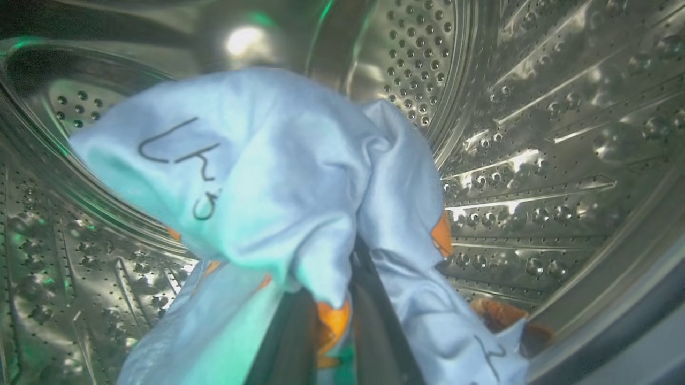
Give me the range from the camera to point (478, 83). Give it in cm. 29.2
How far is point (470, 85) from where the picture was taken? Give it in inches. 11.8
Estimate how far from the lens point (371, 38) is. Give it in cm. 26.7
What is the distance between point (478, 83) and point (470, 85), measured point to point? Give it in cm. 0.9
